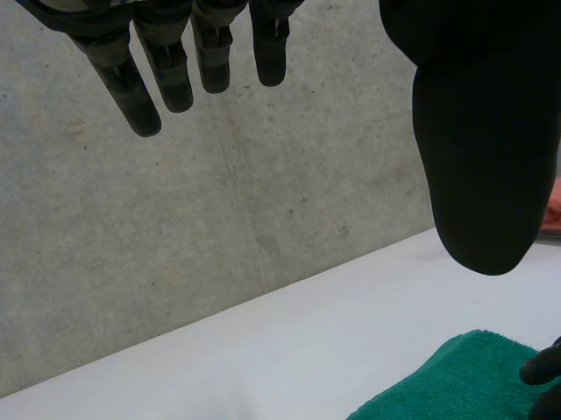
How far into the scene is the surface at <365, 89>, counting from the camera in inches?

31.5 inches

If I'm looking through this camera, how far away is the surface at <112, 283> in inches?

24.9 inches

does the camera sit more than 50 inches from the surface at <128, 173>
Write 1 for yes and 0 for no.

0

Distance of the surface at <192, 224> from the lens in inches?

26.7 inches

